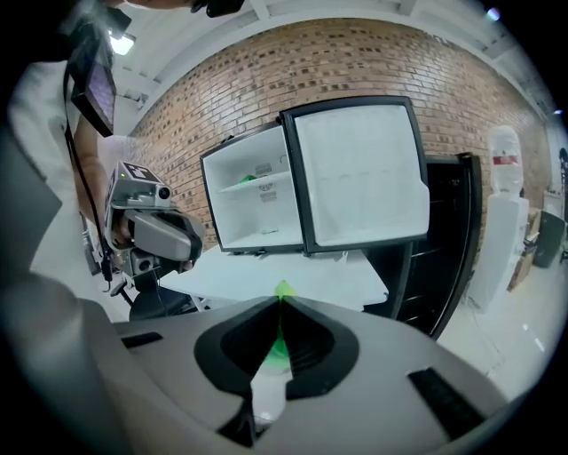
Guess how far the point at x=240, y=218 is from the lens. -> 70.2 centimetres
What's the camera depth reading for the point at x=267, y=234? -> 65.2 centimetres
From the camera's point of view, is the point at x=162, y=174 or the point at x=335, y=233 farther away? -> The point at x=162, y=174
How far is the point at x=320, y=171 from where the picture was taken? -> 34.9 centimetres
